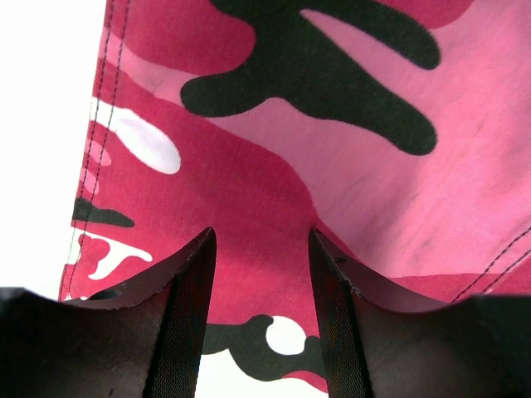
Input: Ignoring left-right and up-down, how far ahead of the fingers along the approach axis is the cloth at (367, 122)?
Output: 1.2 cm
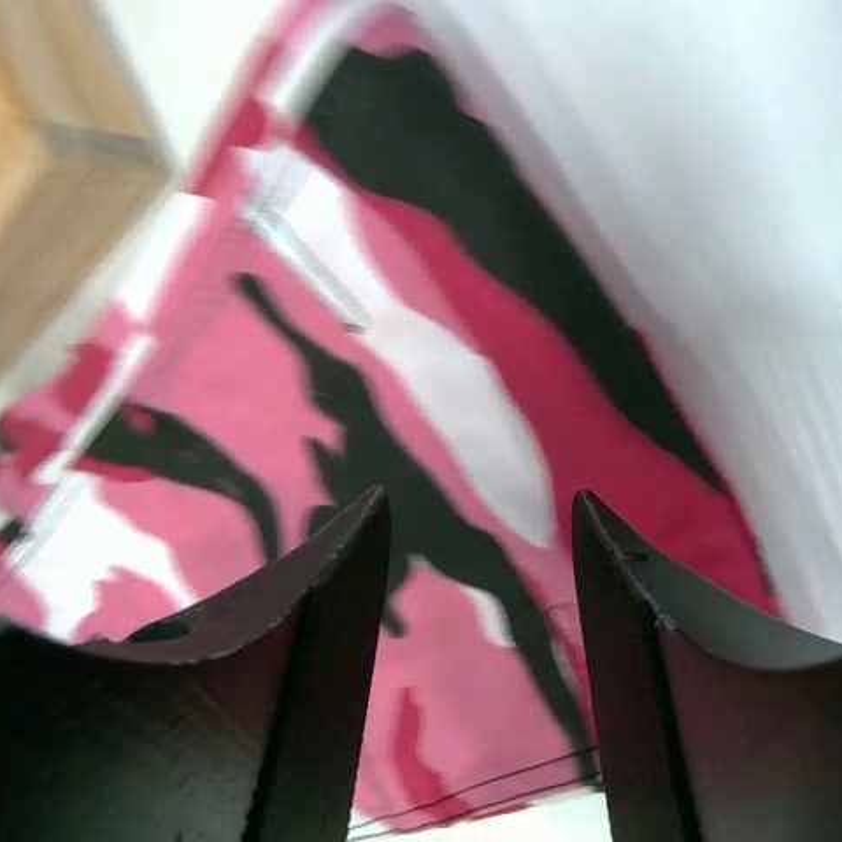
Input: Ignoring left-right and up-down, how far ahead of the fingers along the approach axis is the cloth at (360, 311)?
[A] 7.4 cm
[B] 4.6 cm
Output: A
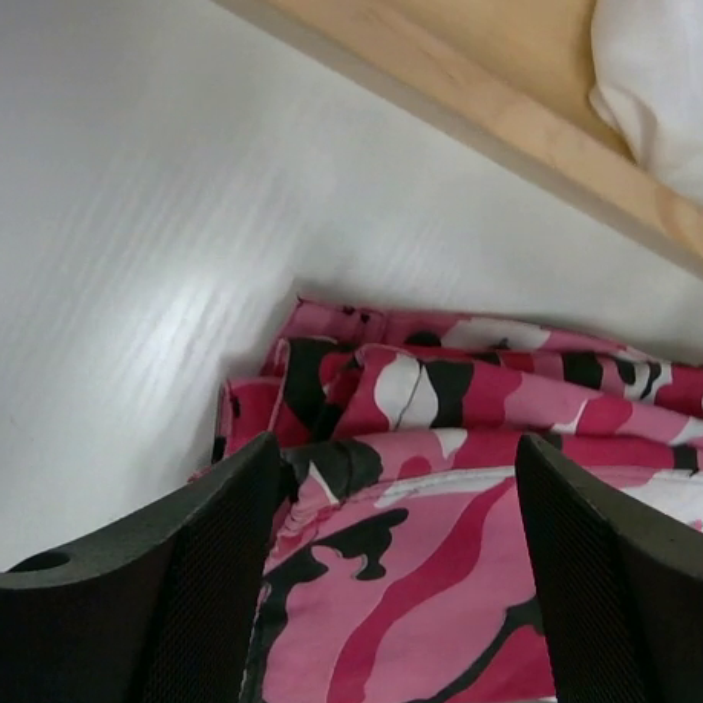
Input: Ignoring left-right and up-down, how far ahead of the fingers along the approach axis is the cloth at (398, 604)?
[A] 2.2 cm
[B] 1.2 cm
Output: A
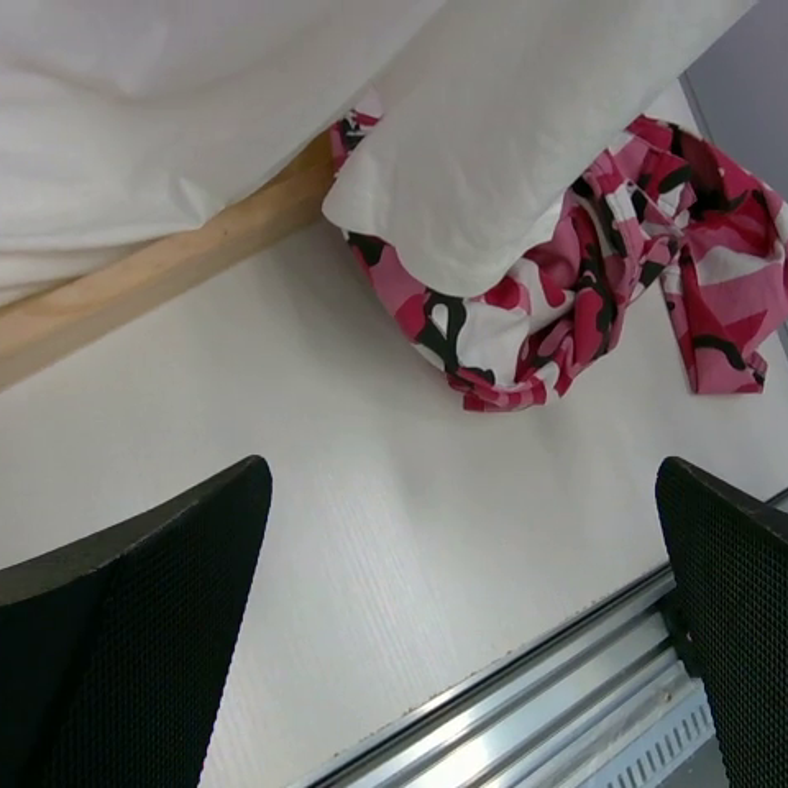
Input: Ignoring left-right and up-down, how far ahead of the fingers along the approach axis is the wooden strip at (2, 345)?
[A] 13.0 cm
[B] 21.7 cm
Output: A
